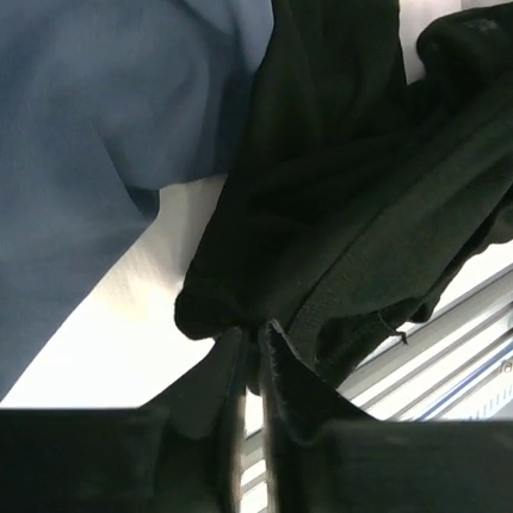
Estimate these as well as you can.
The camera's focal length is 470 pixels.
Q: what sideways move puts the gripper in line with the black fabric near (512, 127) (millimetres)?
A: right: 98 millimetres
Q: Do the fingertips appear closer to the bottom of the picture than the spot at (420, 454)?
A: no
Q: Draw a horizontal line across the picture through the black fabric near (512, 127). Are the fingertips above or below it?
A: below
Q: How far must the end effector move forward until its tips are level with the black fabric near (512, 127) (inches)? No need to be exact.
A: around 3 inches
